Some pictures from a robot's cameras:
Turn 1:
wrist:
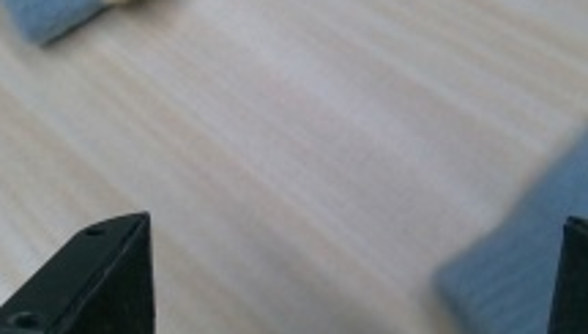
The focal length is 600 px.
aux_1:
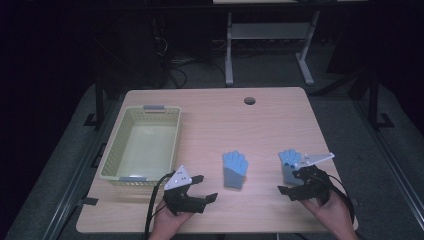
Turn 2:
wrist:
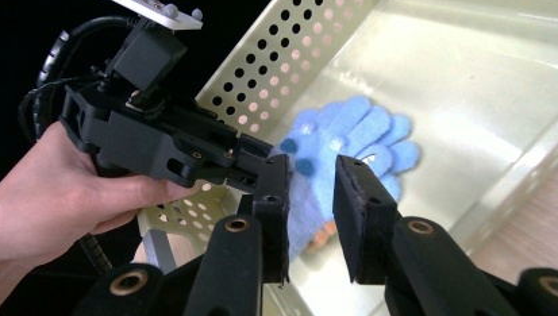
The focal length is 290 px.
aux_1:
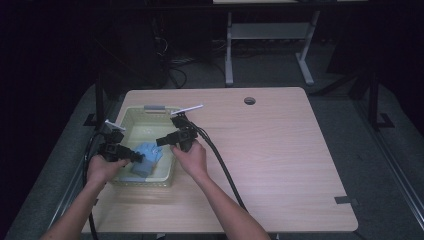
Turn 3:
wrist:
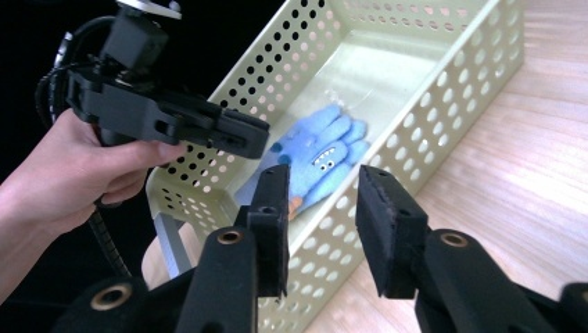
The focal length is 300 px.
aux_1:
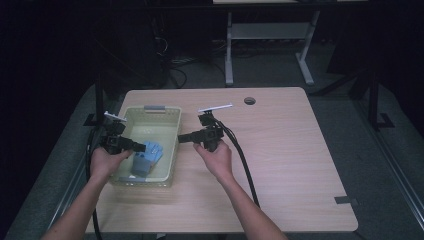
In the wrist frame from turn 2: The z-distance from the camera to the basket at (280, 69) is 26.0 cm.
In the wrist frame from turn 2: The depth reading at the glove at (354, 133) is 21.0 cm.
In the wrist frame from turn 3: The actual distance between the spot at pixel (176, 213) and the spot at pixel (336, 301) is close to 16.6 cm.
